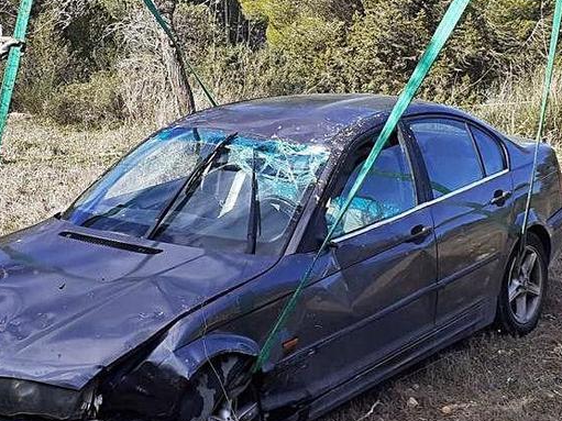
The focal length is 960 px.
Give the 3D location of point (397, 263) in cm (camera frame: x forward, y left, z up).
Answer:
(467, -56, -25)

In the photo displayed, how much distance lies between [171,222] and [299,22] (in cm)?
1369

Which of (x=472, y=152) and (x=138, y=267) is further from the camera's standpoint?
(x=472, y=152)

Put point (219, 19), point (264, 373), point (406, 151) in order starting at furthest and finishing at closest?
point (219, 19) → point (406, 151) → point (264, 373)

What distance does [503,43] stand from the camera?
653 inches

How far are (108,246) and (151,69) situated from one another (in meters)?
10.9

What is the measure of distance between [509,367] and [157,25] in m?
11.4

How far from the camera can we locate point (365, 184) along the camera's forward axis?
15.5 ft

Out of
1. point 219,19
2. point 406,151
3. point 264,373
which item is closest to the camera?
point 264,373

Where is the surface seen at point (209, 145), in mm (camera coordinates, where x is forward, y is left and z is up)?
(4851, 361, 327)

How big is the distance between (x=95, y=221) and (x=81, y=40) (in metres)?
15.3

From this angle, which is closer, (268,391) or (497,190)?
(268,391)

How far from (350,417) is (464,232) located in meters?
1.20

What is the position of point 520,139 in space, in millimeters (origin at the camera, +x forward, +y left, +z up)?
(6520, -1586, 473)

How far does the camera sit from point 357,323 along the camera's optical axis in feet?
14.6

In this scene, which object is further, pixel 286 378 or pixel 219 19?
pixel 219 19

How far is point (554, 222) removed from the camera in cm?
618

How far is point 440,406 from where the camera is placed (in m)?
4.86

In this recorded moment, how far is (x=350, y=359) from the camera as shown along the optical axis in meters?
4.44

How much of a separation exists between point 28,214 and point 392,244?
477 centimetres

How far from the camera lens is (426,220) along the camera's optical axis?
492 centimetres

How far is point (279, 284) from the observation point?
4.06 metres

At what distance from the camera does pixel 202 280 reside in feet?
12.9
